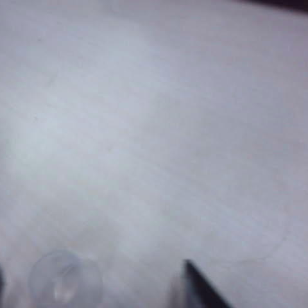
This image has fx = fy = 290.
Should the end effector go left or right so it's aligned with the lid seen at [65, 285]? Left
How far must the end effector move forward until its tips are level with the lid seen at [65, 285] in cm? Approx. 1.4cm
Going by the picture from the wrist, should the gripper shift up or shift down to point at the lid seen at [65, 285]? Down
